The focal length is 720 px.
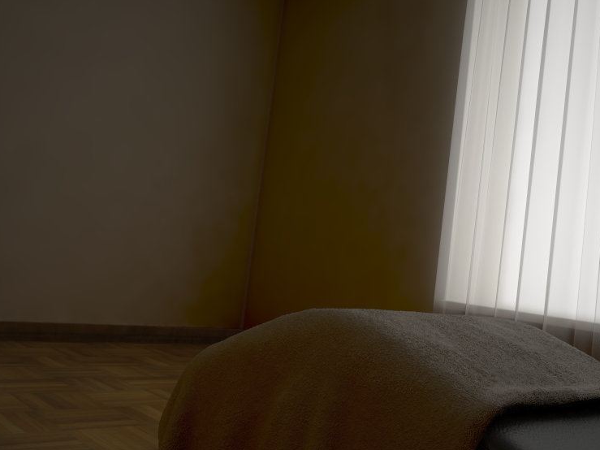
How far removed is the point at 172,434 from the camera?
5.06ft

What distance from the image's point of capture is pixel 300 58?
4683 mm

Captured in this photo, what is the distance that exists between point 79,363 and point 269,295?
4.81 ft

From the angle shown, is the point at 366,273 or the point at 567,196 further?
the point at 366,273

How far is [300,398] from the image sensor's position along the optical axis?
49.6 inches

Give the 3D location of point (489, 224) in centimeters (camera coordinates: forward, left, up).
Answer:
(323, -87, 0)

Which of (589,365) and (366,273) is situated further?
(366,273)

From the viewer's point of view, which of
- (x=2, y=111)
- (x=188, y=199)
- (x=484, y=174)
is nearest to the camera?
(x=484, y=174)

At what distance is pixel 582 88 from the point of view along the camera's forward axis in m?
2.94

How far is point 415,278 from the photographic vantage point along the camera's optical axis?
367 centimetres

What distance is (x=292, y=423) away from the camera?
4.12 feet

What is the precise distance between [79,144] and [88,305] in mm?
907

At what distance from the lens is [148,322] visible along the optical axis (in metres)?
4.39

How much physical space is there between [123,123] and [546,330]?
264 cm

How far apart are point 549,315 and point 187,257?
2.37m

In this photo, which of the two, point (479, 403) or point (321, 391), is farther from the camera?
point (321, 391)

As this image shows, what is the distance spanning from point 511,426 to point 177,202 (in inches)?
142

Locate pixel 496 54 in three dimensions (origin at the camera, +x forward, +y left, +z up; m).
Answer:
(3.32, -0.93, 0.81)

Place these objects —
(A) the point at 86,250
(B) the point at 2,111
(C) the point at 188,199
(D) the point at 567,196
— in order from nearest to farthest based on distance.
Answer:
(D) the point at 567,196 < (B) the point at 2,111 < (A) the point at 86,250 < (C) the point at 188,199

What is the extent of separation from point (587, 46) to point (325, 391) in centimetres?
232

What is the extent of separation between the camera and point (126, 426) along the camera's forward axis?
237cm

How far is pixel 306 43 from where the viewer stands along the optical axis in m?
4.65

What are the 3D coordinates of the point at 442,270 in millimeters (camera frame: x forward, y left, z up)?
(3439, -690, -217)
